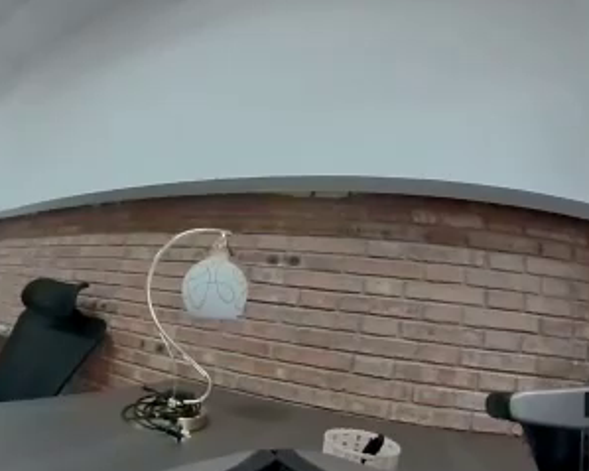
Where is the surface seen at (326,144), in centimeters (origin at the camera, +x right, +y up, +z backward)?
(9.9, 28.5, -94.1)

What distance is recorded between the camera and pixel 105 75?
4.891 feet

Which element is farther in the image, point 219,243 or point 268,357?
point 268,357

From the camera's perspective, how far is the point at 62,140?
140.1 centimetres

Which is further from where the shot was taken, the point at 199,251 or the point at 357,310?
the point at 199,251

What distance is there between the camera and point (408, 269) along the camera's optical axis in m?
0.884

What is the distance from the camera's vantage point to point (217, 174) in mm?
1005

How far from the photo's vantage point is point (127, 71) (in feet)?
4.675

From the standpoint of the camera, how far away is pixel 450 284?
840 millimetres

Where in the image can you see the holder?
(359,444)

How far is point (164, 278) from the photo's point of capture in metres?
1.075

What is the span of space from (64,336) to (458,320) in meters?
1.410

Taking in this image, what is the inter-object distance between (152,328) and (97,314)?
332 millimetres

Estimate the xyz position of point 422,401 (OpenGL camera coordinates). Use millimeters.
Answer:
(381, -462, -738)

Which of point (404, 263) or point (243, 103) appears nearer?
point (404, 263)

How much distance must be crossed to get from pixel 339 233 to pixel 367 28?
838mm

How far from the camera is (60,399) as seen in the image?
1.552ft

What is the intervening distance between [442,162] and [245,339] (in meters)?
0.815
